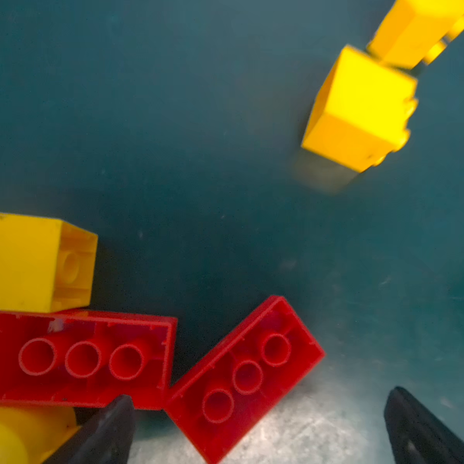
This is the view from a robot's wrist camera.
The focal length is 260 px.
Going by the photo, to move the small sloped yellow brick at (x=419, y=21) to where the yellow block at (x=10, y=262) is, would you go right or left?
left
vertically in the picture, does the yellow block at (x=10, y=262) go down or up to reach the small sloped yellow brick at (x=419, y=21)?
up
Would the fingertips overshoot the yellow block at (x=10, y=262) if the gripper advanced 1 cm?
no
